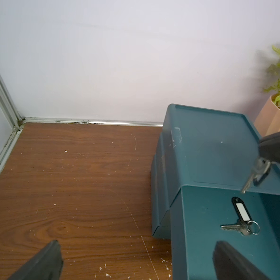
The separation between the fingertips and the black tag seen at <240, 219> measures 25.4 cm.
